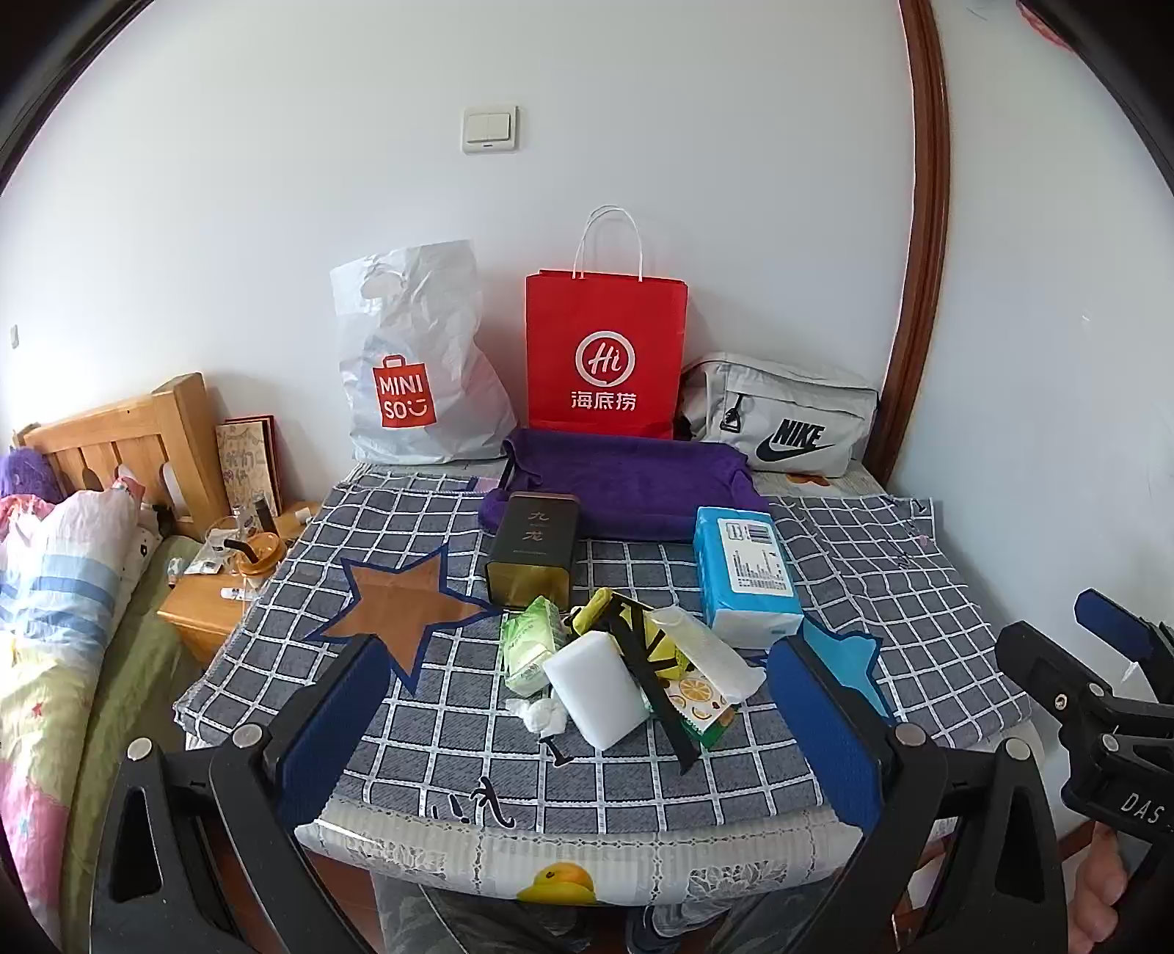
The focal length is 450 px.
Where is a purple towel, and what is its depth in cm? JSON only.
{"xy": [632, 476], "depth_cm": 65.2}
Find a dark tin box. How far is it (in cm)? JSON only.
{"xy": [531, 546], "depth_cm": 42.3}
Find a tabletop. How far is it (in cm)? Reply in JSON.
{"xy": [844, 544], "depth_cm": 55.0}
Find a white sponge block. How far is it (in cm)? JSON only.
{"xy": [599, 689], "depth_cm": 30.8}
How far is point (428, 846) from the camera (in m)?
0.238
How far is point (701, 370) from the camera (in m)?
0.673
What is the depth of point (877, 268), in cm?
63.4
